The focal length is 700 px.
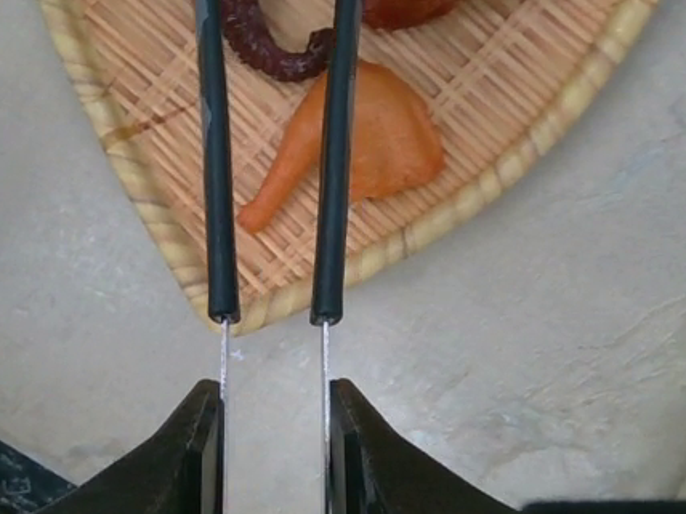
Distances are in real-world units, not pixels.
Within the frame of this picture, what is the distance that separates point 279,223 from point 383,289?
0.170 ft

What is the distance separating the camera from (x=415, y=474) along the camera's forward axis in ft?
0.299

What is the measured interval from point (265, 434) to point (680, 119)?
7.71 inches

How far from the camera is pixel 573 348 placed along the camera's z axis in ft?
0.881

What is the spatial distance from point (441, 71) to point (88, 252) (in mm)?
156

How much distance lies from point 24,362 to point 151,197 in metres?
0.116

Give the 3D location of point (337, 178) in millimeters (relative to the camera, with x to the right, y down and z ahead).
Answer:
(-1, -15, 138)

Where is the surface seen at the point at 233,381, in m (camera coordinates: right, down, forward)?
(-0.046, 0.052, 0.286)

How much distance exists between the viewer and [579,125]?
0.253 meters

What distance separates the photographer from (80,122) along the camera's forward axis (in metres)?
0.271

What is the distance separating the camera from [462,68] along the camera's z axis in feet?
0.796

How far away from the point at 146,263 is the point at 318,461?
4.30 inches

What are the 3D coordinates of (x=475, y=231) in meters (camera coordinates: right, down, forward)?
(0.048, -0.009, 0.264)

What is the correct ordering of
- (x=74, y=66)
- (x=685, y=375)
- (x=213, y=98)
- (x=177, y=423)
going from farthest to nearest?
(x=685, y=375) > (x=74, y=66) > (x=213, y=98) > (x=177, y=423)

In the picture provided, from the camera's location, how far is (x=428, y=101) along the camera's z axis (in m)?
0.245

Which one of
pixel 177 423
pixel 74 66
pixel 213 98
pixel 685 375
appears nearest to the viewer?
pixel 177 423

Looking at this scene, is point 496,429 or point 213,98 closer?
point 213,98

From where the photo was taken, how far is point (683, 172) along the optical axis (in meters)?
0.253

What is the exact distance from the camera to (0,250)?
0.285 meters

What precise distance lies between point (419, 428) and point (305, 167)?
0.117 metres

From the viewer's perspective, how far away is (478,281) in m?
0.267

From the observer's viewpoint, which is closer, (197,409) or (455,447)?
(197,409)

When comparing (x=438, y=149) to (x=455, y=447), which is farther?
(x=455, y=447)
